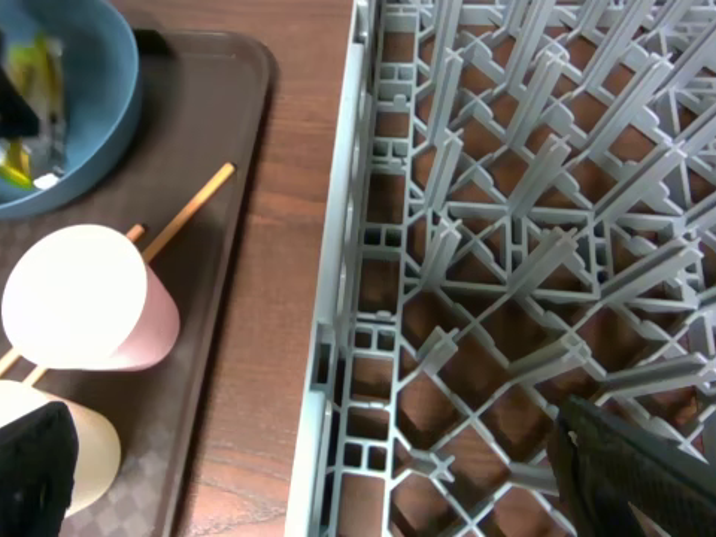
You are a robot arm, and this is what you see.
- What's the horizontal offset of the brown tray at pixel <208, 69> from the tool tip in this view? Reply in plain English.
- Roughly 8.2 cm left for the brown tray at pixel <208, 69>.
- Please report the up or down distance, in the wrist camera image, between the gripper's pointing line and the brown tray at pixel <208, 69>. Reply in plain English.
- Offset is 5.4 cm up.
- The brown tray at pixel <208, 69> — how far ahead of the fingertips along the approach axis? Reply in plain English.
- I'd say 35.7 cm.
